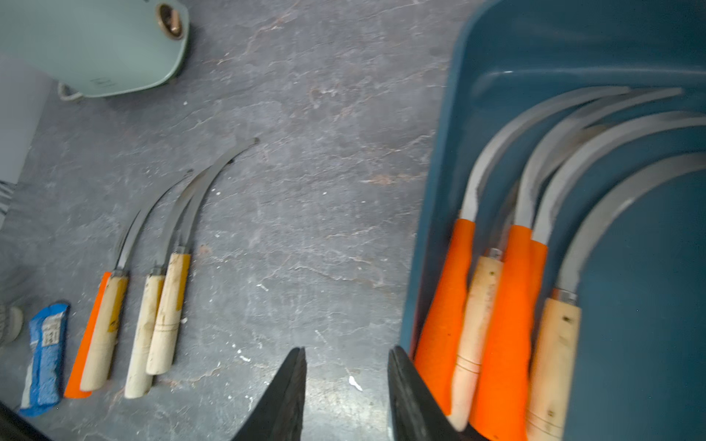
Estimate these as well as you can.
The direct distance between the tub @ (633, 316) and pixel (216, 399) works out to 0.39 m.
The tub @ (633, 316) sits 0.18 m from the camera.
By my estimate, pixel (300, 197) is 0.29 m from the camera.
Pixel (522, 34) is at a depth of 0.21 m.
Going straight from pixel (82, 282) to pixel (300, 197) covers 0.37 m.
The distance between the camera and pixel (331, 404) comes out to 0.24 m.
The distance separating pixel (376, 189) and pixel (522, 34) is roughly 0.17 m.
